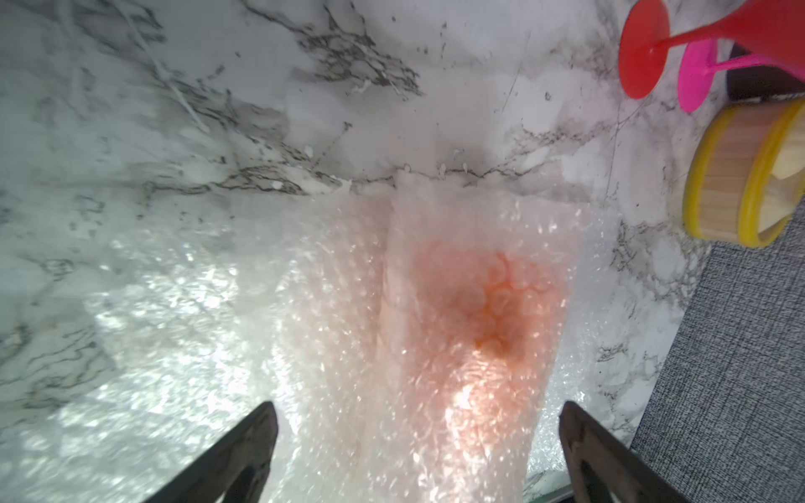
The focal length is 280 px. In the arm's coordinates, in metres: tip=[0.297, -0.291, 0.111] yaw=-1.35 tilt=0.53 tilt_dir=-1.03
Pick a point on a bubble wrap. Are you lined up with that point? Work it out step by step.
Bubble wrap: at (311, 247)
Going straight down, the gripper lands at: (336, 299)
Error right in the picture ≈ -0.011 m
Error up in the picture ≈ 0.033 m
Picture right, in the arm's axes = (cos(yaw), sin(yaw)) = (cos(-1.35), sin(-1.35)) = (0.219, -0.976)
Picture up, in the arm's axes = (-sin(yaw), cos(yaw)) = (0.976, 0.219)
Move = error right × picture right + error up × picture up = -0.011 × (0.219, -0.976) + 0.033 × (0.976, 0.219) = (0.030, 0.018) m
Target = tip + move = (0.297, -0.291) + (0.030, 0.018) = (0.327, -0.273) m
Distance to move = √(0.030² + 0.018²) = 0.035 m
Lined up (within 0.02 m)? 0.035 ≥ 0.02, so no
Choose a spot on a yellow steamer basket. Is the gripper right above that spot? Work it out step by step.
Yellow steamer basket: at (744, 187)
Going straight down, the gripper lands at: (336, 299)
Error right in the picture ≈ 0.440 m
Error up in the picture ≈ 0.052 m
Picture right, in the arm's axes = (cos(yaw), sin(yaw)) = (cos(-1.35), sin(-1.35)) = (0.219, -0.976)
Picture up, in the arm's axes = (-sin(yaw), cos(yaw)) = (0.976, 0.219)
Move = error right × picture right + error up × picture up = 0.440 × (0.219, -0.976) + 0.052 × (0.976, 0.219) = (0.147, -0.418) m
Target = tip + move = (0.297, -0.291) + (0.147, -0.418) = (0.444, -0.709) m
Distance to move = √(0.147² + (-0.418)²) = 0.443 m
Lined up (within 0.02 m)? 0.443 ≥ 0.02, so no
